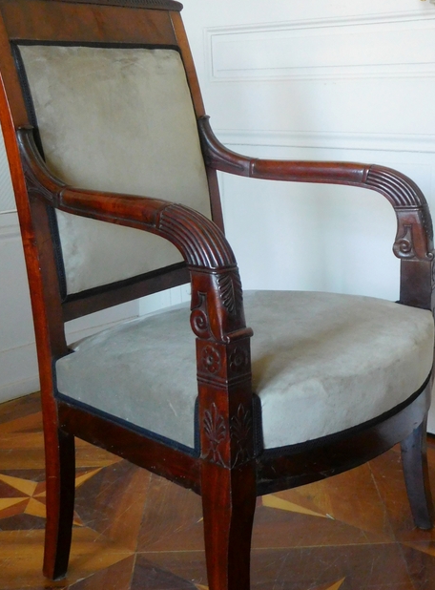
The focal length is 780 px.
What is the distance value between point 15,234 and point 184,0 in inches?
31.3

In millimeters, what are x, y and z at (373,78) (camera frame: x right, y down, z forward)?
(354, -490, 1780)

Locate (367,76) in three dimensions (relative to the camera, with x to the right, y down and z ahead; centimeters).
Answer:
(34, -50, 179)

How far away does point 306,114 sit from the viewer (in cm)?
192

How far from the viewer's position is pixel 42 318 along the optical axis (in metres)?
1.20

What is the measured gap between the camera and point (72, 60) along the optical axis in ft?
4.10

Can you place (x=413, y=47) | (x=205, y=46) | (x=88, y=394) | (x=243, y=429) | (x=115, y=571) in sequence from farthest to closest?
(x=205, y=46)
(x=413, y=47)
(x=115, y=571)
(x=88, y=394)
(x=243, y=429)

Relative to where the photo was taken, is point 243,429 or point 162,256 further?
point 162,256

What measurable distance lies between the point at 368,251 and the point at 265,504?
67cm

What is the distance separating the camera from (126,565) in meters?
1.39

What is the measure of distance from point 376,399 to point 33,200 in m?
0.58

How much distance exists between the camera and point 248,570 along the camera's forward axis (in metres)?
1.03

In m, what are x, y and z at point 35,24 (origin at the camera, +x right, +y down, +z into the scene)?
(-0.28, -0.42, 1.22)

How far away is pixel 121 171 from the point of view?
1279 millimetres

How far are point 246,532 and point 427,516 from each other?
1.87 feet

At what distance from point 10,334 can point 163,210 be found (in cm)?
137

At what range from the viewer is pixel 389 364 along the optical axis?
1066 mm

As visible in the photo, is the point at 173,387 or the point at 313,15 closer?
the point at 173,387

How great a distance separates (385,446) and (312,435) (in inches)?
6.7

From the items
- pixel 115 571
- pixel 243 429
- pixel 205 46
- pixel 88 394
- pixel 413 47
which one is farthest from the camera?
pixel 205 46

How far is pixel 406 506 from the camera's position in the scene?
1.55 metres

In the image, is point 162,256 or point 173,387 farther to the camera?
point 162,256

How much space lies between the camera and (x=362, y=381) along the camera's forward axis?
102 cm
